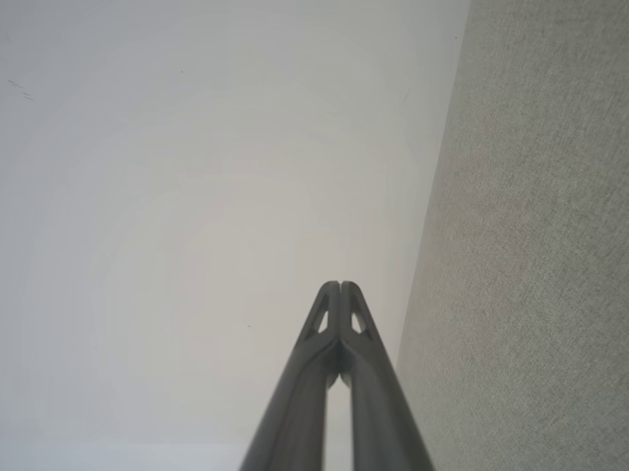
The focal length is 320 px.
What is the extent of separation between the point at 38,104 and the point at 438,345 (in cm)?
59.6

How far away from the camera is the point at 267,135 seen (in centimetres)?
47.0

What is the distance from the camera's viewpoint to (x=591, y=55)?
0.450 ft

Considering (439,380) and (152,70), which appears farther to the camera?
(152,70)

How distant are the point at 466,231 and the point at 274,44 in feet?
1.143

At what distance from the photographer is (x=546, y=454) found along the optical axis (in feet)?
0.567

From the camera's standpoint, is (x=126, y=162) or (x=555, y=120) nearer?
(x=555, y=120)

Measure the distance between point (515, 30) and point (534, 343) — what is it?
0.202m

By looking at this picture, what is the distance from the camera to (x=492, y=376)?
0.229 metres

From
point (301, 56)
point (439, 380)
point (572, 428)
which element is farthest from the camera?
point (301, 56)

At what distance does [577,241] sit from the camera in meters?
0.148

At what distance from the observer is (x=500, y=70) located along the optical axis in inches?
8.60

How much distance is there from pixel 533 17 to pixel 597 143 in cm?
10.0

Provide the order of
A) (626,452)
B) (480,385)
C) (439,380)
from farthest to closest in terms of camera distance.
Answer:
(439,380)
(480,385)
(626,452)

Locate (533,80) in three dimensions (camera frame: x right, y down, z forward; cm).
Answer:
(13.1, -9.3, 18.1)

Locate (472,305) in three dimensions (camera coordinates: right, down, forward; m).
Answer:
(0.131, 0.058, 0.259)

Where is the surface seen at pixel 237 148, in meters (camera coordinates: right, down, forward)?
(-0.112, -0.126, 0.476)

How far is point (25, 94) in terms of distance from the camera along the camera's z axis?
1.439 ft

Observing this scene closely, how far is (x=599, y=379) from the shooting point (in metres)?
0.137

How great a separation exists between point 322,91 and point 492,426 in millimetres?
429

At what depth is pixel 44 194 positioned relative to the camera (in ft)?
1.593

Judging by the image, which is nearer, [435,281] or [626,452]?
[626,452]

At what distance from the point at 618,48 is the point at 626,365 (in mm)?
136
